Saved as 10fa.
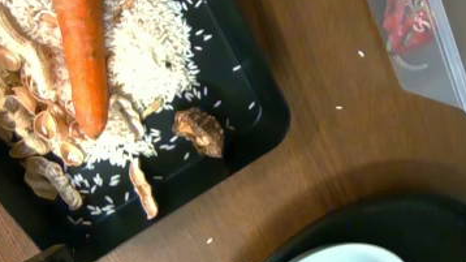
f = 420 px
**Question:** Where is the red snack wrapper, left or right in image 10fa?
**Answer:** right

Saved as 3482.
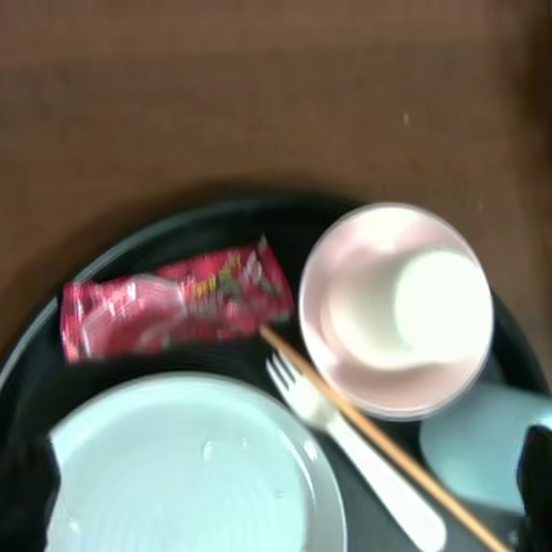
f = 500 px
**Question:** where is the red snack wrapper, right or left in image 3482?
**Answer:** left

